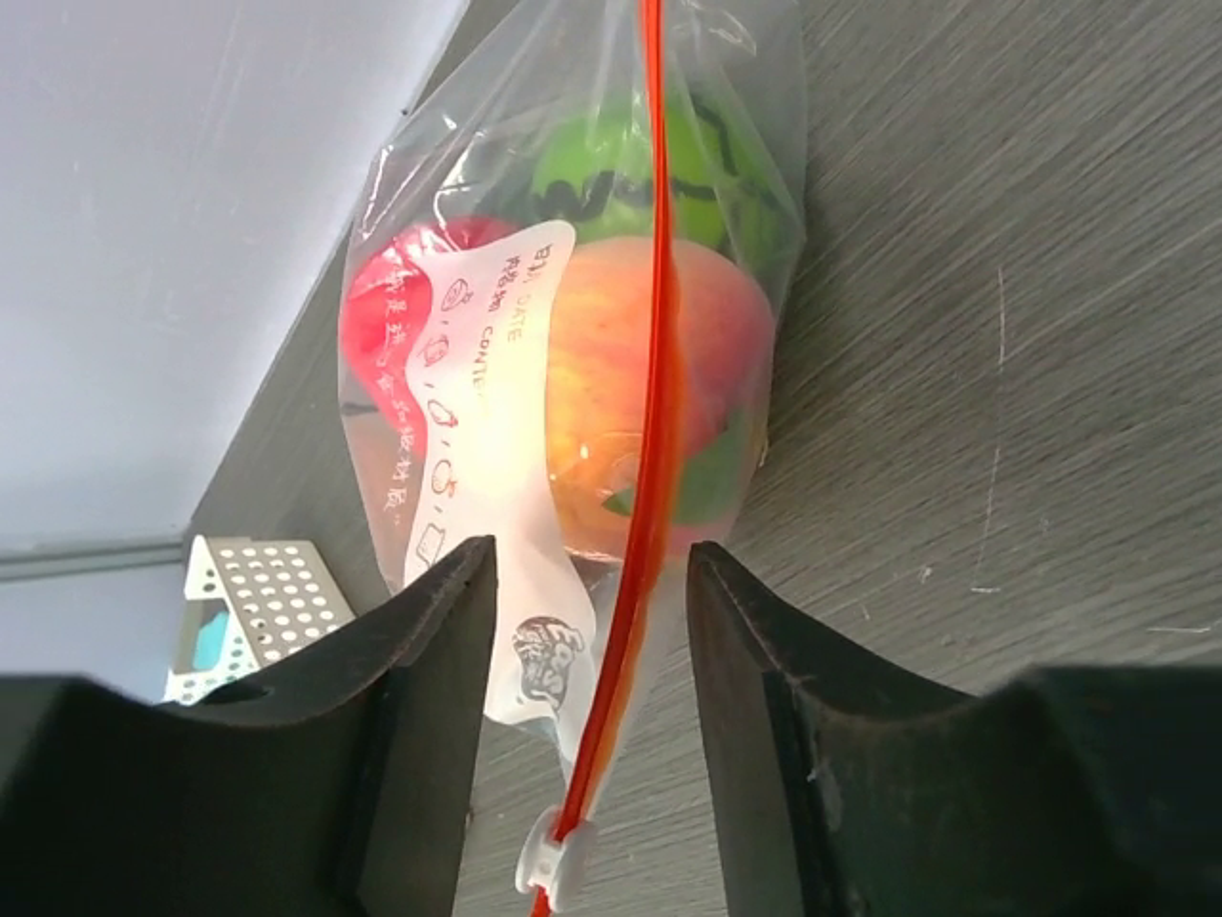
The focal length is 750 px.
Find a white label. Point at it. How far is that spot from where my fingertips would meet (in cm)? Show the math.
Where the fingertips would meet: at (589, 557), depth ≈ 14.9 cm
White label: at (478, 363), depth ≈ 17.3 cm
Ahead = object depth - fingertip depth = 17.3 - 14.9 = 2.4 cm
Right of the fingertips ≈ -2.6 cm
Down from the fingertips ≈ -4.2 cm
Straight-line distance = sqrt(ahead^2 + right^2 + down^2) = sqrt(2.4^2 + (-2.6)^2 + (-4.2)^2) = 5.5 cm
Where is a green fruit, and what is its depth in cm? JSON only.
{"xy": [592, 182], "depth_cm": 17.6}
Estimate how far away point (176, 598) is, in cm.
90.9
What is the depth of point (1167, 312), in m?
0.192
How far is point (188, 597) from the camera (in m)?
0.562
